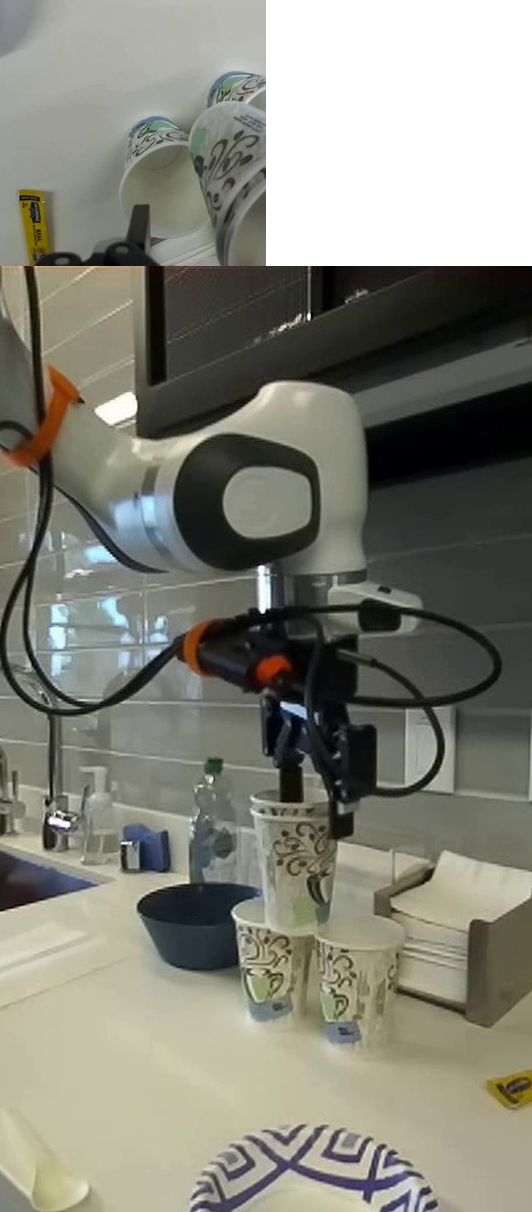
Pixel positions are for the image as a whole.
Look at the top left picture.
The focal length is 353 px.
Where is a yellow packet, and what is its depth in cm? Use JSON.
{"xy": [34, 226], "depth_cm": 38.8}
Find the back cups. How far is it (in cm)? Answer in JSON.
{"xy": [167, 187], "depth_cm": 37.1}
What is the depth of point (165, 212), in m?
0.326
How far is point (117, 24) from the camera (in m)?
0.316
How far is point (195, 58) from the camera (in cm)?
34.3
